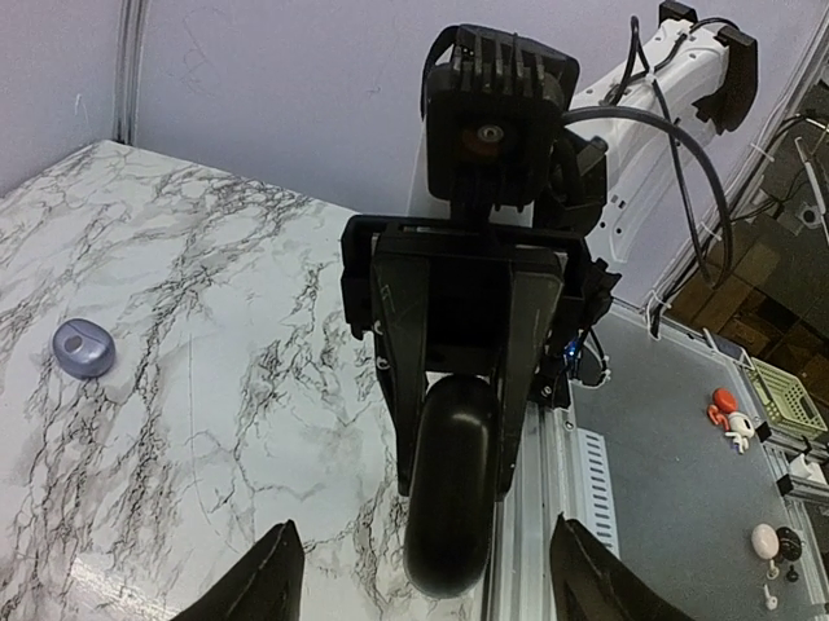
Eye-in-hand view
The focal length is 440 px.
| the small lavender-grey oval case near (82, 343) distance (gripper tips) | 35.0 cm |
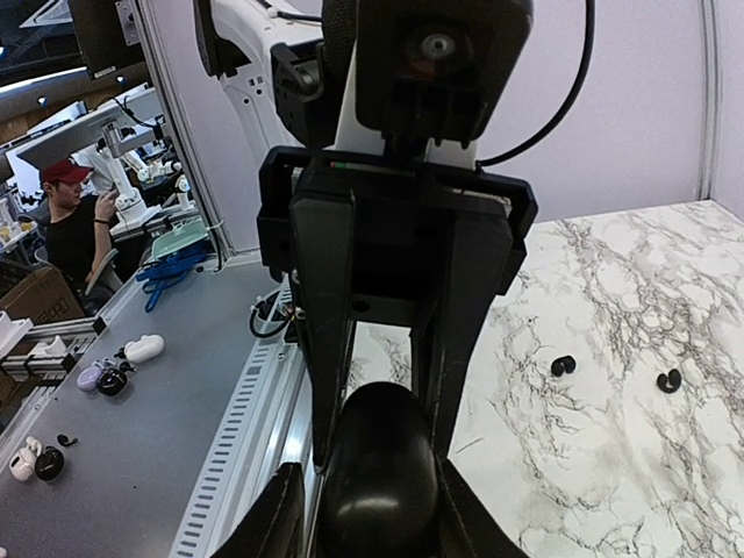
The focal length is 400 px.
| the tiny glossy black earbud near (670, 383) distance (gripper tips) | 37.2 cm |
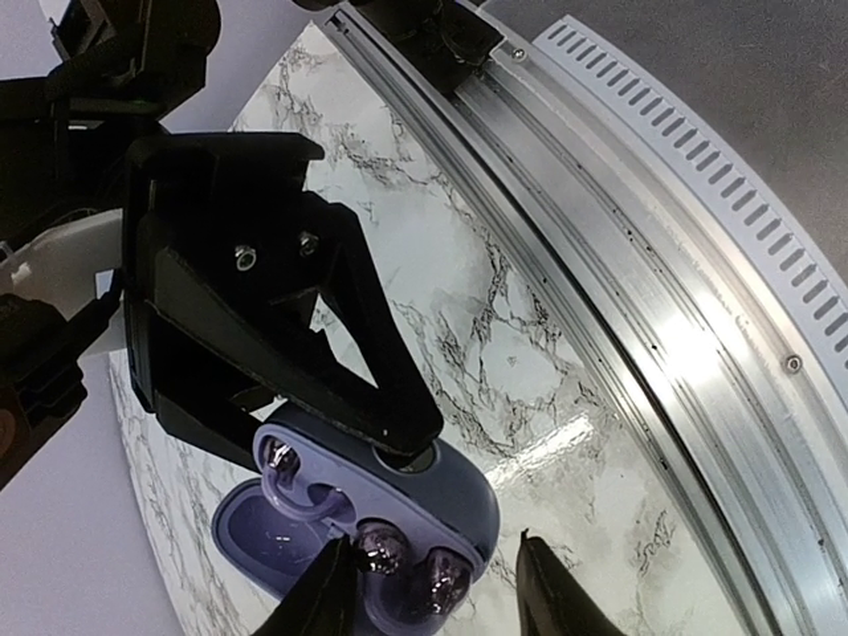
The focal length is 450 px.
| the lavender oval plastic charging case near (440, 502) distance (gripper tips) | 1.5 cm |
